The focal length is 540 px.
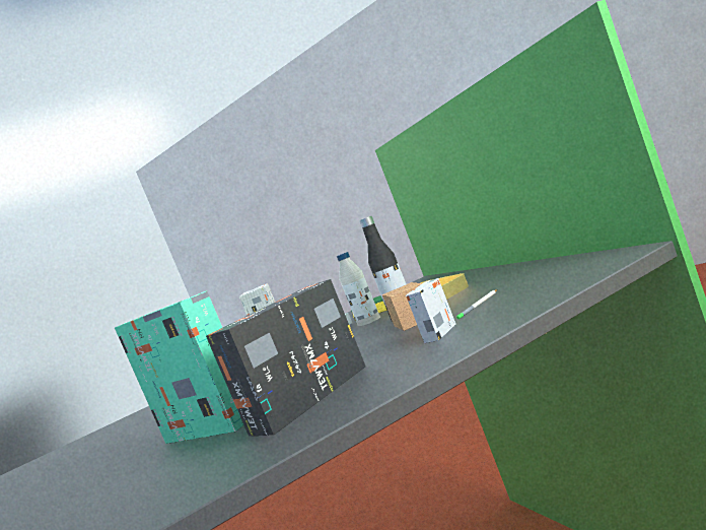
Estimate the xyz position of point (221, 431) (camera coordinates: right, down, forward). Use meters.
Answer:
(-0.204, 0.258, 0.834)

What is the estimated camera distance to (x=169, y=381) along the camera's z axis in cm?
86.3

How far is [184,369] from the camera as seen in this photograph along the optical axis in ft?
2.754

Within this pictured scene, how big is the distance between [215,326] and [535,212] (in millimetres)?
727

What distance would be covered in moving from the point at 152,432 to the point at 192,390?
268mm

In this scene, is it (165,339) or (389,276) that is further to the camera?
(389,276)

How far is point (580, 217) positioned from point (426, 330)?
1.418ft

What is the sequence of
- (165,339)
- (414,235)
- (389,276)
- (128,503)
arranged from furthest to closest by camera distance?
(414,235)
(389,276)
(165,339)
(128,503)

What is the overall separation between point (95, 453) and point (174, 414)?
297 mm

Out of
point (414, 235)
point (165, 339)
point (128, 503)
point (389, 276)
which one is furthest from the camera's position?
point (414, 235)

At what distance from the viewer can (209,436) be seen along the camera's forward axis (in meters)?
0.852

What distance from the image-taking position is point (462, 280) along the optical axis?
1220mm

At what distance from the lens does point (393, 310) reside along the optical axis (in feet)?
3.496

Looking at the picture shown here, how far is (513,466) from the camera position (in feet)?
5.390

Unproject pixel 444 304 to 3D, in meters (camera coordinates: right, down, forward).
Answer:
(0.158, 0.067, 0.926)

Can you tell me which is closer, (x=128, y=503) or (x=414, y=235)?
(x=128, y=503)

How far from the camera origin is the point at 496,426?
1.644 metres

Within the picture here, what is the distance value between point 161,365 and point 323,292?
0.283m

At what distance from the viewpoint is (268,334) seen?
2.516 feet

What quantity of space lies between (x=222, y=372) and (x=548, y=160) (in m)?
0.759

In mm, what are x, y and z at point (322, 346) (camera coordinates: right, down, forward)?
(-48, 127, 835)

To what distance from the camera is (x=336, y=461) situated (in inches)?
101.20
